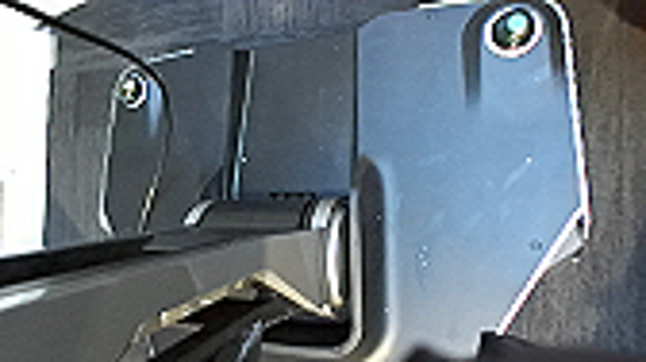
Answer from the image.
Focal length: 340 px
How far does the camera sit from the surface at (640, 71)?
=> ~533 millimeters
